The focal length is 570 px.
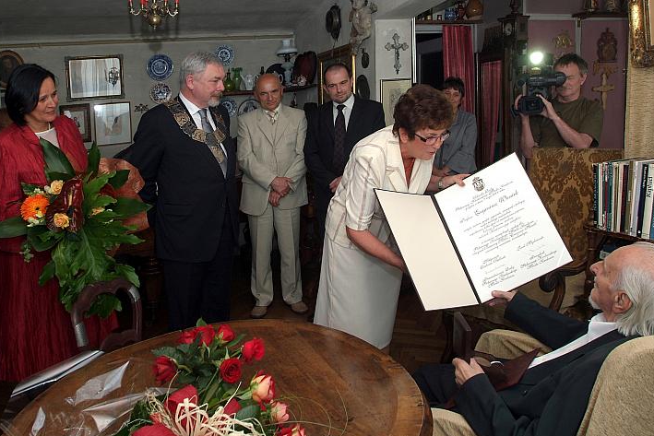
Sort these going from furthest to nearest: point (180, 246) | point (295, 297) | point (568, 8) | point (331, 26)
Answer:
1. point (568, 8)
2. point (331, 26)
3. point (295, 297)
4. point (180, 246)

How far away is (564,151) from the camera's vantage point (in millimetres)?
2812

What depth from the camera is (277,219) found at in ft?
14.0

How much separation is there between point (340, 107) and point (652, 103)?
2095 mm

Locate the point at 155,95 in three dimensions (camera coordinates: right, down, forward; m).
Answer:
(-1.95, -1.40, 6.53)

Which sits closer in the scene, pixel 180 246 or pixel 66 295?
pixel 66 295

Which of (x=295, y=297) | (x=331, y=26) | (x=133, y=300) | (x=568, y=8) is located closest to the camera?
(x=133, y=300)

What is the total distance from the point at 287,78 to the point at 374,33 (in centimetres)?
206

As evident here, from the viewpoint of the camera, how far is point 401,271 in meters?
2.40

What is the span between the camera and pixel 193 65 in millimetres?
2783

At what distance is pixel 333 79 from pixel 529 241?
86.6 inches

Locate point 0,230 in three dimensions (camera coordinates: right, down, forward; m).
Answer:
(-1.17, 0.05, 2.06)

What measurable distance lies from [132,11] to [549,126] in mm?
2896

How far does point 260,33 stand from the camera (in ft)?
22.0

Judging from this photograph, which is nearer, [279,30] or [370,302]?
[370,302]

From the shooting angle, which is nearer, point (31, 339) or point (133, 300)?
point (133, 300)

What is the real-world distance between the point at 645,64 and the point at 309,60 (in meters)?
4.07

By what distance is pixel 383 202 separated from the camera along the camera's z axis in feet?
6.74

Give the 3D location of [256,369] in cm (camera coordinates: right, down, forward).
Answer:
(-20, 43, 162)

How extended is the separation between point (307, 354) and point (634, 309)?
0.92 meters

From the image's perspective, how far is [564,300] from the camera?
2.79 m

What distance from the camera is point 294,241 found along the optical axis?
4.33 m

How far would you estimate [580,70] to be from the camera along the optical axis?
3410 mm
